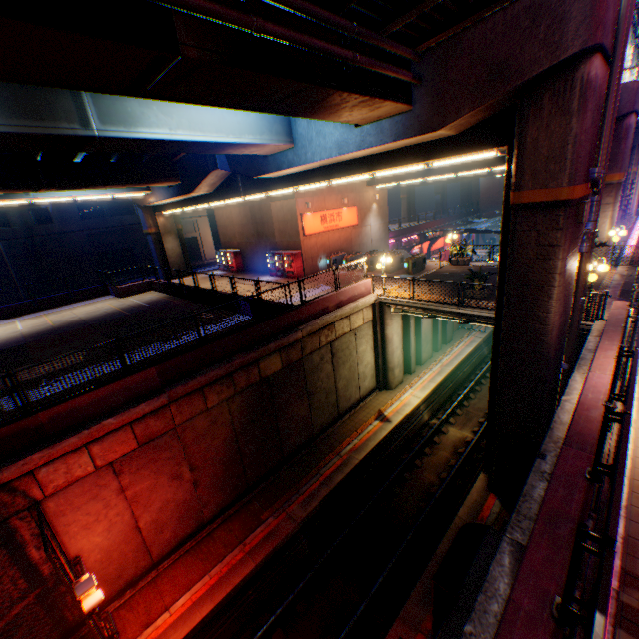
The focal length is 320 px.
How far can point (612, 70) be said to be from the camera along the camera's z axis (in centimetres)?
800

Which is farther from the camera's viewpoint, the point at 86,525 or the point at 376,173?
the point at 376,173

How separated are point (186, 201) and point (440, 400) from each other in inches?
913

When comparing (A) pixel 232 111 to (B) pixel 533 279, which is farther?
(A) pixel 232 111

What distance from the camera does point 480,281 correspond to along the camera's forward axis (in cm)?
1584

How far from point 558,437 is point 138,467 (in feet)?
38.6

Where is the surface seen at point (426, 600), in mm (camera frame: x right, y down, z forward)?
(3220, 8433, 9586)

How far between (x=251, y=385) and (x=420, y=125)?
36.0 ft

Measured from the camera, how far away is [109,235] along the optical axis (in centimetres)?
3675

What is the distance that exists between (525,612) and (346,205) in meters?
27.4

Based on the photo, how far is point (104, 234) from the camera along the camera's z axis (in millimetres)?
36375

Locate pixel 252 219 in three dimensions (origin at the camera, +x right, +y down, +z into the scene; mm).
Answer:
(-5863, -8730, 27797)

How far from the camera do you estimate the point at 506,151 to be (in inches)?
376

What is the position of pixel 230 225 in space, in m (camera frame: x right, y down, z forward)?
(-8.53, -9.01, 30.50)

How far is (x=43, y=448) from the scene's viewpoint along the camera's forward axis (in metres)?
8.42

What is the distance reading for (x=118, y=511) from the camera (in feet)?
33.4

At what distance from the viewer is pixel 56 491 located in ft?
29.2

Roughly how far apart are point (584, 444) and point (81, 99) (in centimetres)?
1367

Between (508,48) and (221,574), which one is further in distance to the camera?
(221,574)

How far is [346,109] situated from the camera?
9.02 meters

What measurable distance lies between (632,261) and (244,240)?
2741 cm

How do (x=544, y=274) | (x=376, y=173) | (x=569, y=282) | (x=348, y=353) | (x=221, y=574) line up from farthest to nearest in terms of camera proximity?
(x=348, y=353) → (x=376, y=173) → (x=221, y=574) → (x=569, y=282) → (x=544, y=274)

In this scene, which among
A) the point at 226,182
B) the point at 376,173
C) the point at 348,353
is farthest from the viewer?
the point at 226,182
